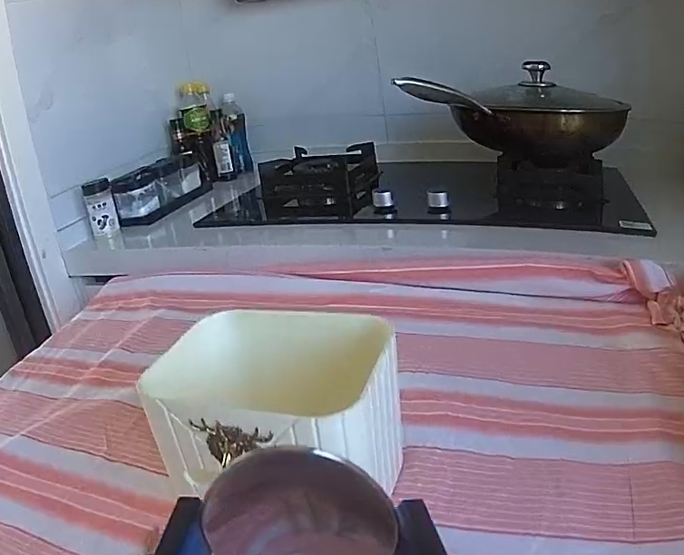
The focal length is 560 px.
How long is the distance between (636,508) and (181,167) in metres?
1.08

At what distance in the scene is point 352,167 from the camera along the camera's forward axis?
41.35 inches

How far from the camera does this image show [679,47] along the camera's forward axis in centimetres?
98.1

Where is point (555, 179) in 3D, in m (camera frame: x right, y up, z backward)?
(0.354, 0.172, -0.874)

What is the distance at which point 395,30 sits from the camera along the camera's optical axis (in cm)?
119.0

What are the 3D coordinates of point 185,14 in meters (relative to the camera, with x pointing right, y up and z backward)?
(-0.389, 0.705, -1.309)

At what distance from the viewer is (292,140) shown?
4.514 feet

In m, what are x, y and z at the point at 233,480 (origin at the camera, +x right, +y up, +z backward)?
(-0.022, -0.041, -0.106)

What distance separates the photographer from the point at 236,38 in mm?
1305

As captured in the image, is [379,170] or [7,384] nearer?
[7,384]

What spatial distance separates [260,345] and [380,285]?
0.32 meters

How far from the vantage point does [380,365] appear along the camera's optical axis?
357mm

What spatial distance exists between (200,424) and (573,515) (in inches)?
10.81

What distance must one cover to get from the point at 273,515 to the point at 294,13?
133.5cm

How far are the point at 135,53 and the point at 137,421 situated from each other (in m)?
0.95

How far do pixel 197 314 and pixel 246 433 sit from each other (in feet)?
1.47

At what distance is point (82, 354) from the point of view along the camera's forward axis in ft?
2.26

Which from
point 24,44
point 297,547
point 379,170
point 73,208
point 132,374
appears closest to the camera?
point 297,547

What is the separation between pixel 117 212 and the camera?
1044 millimetres

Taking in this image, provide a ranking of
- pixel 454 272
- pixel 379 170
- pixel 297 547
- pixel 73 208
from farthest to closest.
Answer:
pixel 379 170
pixel 73 208
pixel 454 272
pixel 297 547

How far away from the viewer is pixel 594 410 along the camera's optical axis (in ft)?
1.53

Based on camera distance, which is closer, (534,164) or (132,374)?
(132,374)

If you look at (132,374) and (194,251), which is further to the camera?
(194,251)
